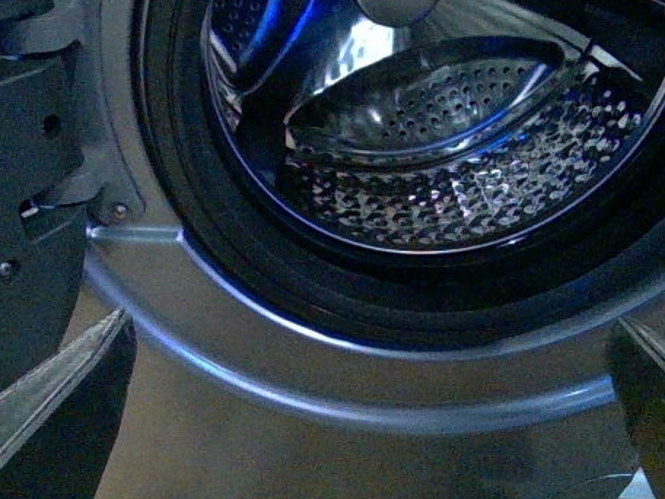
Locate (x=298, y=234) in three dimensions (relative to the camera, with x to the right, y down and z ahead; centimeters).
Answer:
(-2.7, -1.2, 45.6)

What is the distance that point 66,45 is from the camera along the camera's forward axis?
28.1cm

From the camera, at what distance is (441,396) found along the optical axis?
473 millimetres

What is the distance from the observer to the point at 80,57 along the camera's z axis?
0.30 meters

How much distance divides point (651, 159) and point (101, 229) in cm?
38.5

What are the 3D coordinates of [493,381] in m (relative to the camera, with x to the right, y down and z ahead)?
(0.126, 0.103, 0.463)

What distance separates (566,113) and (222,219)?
1.430 ft

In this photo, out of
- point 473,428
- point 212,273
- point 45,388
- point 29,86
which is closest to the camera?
point 45,388

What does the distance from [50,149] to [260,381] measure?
0.790 feet

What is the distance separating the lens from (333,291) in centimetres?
42.7

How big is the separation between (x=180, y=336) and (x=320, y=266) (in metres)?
0.12

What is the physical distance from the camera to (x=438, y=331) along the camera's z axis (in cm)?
44.2

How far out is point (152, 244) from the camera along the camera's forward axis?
1.227 feet

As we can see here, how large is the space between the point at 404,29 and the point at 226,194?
488 mm

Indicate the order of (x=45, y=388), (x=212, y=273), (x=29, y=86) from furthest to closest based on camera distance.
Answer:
(x=212, y=273) → (x=29, y=86) → (x=45, y=388)

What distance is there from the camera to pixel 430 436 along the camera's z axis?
49.3 cm

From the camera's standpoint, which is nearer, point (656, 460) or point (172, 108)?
point (656, 460)

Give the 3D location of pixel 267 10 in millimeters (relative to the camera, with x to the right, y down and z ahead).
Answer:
(-83, -305, 728)

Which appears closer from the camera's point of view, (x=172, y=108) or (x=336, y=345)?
(x=172, y=108)

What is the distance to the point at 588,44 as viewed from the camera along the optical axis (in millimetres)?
701

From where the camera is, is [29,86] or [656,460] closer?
[656,460]

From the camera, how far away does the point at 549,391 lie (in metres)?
0.47

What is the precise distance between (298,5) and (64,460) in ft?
2.42
